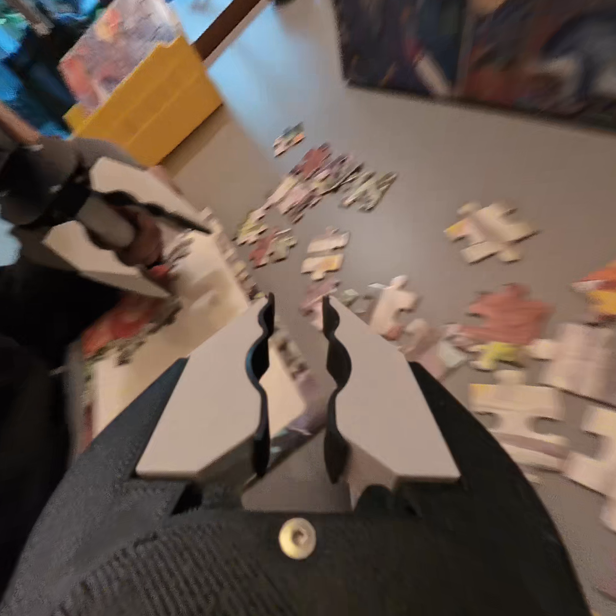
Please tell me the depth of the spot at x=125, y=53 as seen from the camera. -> ~55.0 cm
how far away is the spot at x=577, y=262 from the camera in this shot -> ~15.3 cm
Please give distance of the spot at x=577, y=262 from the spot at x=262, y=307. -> ~15.3 cm
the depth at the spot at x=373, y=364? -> ~9.1 cm
